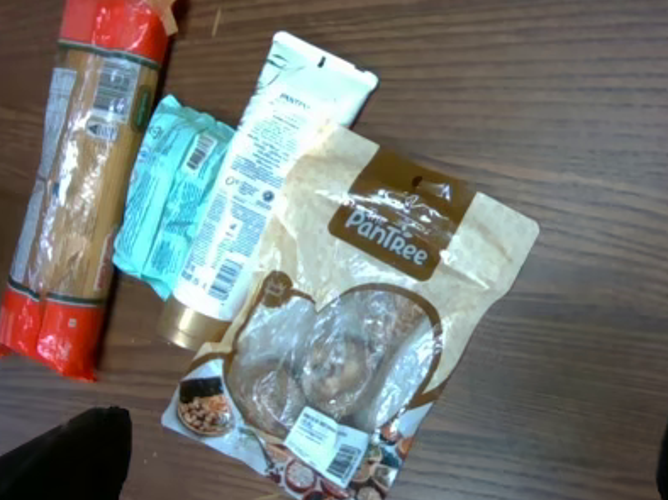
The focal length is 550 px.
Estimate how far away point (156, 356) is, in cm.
41.0
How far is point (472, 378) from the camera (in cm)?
34.2
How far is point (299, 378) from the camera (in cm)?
34.3
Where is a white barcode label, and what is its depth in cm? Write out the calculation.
Position in the image: (329, 444)
Edges: (292, 429), (357, 461)
Size in pixels = sqrt((357 - 292)^2 + (461 - 429)^2) = 72 px
Physical size ≈ 4.6 cm
Distance = focal length * physical size / size in pixels = 550 * 4.6 / 72 = 35.1 cm
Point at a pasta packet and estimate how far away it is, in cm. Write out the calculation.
Position in the image: (392, 250)
Edges: (262, 473), (432, 172)
Size in pixels = sqrt((432 - 262)^2 + (473 - 172)^2) = 346 px
Physical size ≈ 22.0 cm
Distance = focal length * physical size / size in pixels = 550 * 22.0 / 346 = 35.0 cm
